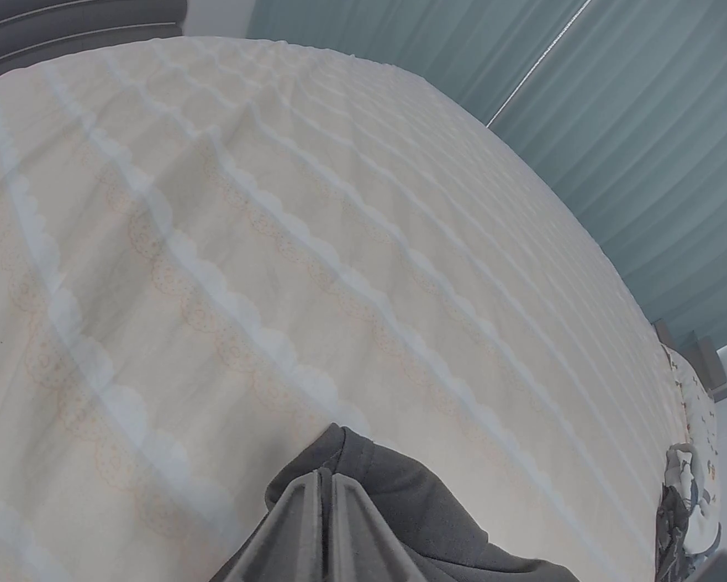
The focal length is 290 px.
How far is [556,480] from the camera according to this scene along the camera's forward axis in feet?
0.653

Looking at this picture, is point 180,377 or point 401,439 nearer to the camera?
point 180,377

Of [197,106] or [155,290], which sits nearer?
[155,290]

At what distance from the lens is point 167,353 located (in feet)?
0.385

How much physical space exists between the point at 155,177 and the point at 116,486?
0.177m

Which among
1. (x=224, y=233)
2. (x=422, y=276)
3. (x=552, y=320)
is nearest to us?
(x=224, y=233)

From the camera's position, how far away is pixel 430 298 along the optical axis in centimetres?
23.5

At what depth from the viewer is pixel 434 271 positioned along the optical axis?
0.259m

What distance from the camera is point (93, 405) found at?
0.086m

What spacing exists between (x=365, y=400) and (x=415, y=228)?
0.184 meters

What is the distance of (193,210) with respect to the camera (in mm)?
170

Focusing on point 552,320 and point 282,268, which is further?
point 552,320

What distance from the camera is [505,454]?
7.32 inches

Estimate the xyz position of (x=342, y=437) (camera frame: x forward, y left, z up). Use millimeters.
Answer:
(129, 9, -72)

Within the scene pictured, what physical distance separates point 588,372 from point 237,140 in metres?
0.489

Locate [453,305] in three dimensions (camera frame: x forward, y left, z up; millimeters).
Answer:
(245, -77, -12)

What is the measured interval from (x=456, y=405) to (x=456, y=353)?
0.043 m

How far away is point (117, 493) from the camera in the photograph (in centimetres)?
7.3

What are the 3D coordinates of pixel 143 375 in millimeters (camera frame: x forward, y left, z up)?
(106, 102, -37)

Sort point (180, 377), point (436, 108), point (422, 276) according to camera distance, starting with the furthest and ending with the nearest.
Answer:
point (436, 108)
point (422, 276)
point (180, 377)

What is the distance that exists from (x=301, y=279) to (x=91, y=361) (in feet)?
0.420

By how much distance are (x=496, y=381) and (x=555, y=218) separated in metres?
0.666

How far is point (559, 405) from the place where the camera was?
10.02 inches
